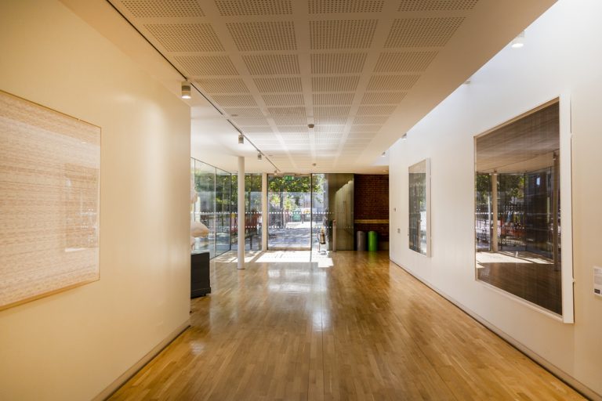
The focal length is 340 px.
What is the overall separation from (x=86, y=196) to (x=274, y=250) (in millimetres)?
11668

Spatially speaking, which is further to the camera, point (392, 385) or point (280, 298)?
point (280, 298)

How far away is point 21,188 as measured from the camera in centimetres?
212

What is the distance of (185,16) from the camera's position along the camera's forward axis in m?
2.71

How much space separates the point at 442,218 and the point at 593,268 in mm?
3525

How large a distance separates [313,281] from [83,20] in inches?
257

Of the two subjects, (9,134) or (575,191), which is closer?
(9,134)

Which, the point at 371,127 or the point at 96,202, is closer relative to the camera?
the point at 96,202

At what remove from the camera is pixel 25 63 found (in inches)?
86.3

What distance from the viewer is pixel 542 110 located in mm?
3594

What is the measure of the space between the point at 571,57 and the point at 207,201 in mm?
9782

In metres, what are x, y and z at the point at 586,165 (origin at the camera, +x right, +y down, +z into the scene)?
(2.52, -0.31, 3.01)

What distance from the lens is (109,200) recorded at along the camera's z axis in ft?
10.1

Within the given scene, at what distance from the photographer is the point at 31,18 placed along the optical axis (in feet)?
7.32

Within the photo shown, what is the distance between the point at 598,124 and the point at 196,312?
5.58m

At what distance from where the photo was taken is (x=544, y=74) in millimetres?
3578

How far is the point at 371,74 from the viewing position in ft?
12.6

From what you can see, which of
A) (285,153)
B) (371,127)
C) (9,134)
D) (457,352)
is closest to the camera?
(9,134)

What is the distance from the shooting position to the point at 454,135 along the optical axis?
5.89 m

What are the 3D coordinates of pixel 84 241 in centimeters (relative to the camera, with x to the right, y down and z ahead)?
(-170, 32, 269)

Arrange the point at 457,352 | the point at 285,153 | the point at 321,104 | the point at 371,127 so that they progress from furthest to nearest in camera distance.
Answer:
1. the point at 285,153
2. the point at 371,127
3. the point at 321,104
4. the point at 457,352

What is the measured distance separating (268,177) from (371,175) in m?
4.44

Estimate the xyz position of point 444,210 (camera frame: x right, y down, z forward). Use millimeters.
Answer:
(2666, 183, 6367)
